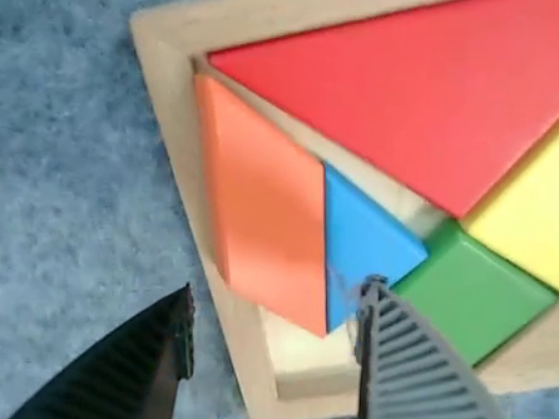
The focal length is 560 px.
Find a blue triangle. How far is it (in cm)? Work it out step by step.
Pixel: (366, 238)
Edge pixels: (326, 247), (421, 244)
Apparent span = √((421 − 326)² + (247 − 244)²) = 95 px
Real span ≈ 2.3 cm
Distance = focal length × real span ÷ apparent span = 560 × 2.3 ÷ 95 = 13.6 cm
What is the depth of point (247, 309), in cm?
14.7
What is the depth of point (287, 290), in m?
0.14
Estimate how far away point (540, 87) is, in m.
0.11
